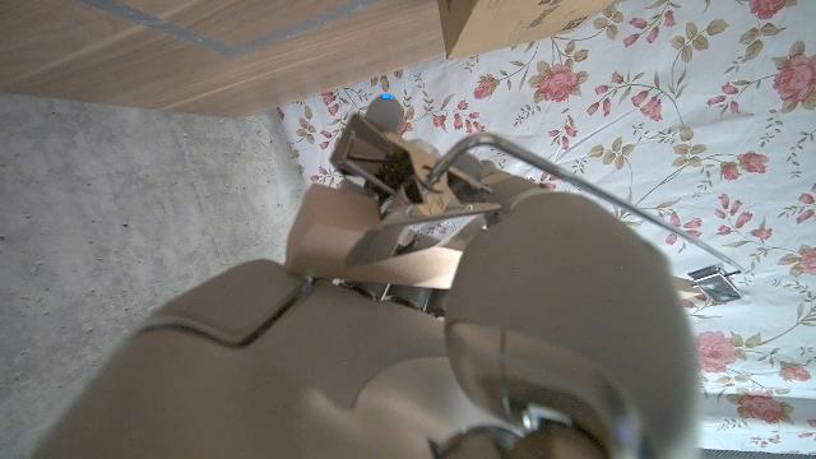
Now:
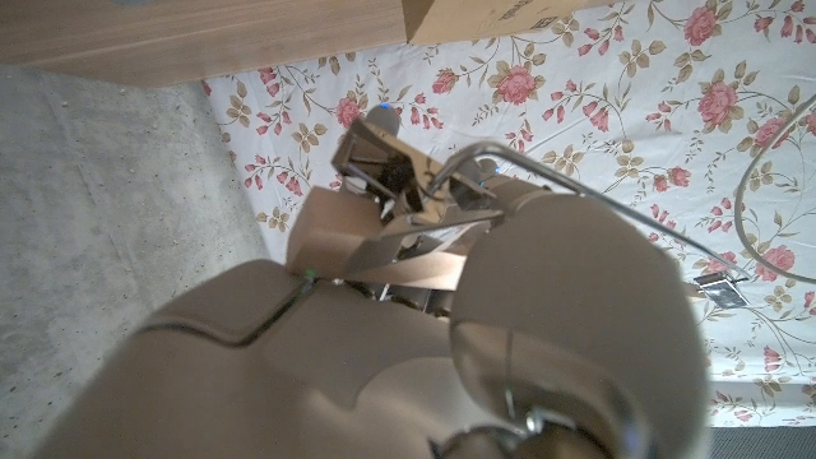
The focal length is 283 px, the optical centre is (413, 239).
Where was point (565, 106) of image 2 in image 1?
[611, 99]
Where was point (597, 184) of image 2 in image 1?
[650, 176]
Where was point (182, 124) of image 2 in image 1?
[262, 145]
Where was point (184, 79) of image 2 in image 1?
[264, 108]
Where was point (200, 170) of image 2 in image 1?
[275, 182]
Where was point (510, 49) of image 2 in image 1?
[550, 49]
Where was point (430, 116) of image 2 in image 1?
[472, 121]
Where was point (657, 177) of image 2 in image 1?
[725, 165]
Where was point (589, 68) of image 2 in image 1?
[637, 57]
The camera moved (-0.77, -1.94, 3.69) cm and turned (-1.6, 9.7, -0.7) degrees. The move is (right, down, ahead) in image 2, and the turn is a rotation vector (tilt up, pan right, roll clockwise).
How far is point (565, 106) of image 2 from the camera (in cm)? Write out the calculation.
In image 1: (611, 99)
Lens distortion: small, but non-square pixels can throw off triangulation
Depth by eye ≈ 49.8 cm
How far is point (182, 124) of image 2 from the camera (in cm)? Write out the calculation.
In image 1: (262, 145)
Lens distortion: small, but non-square pixels can throw off triangulation
Depth by eye ≈ 56.0 cm
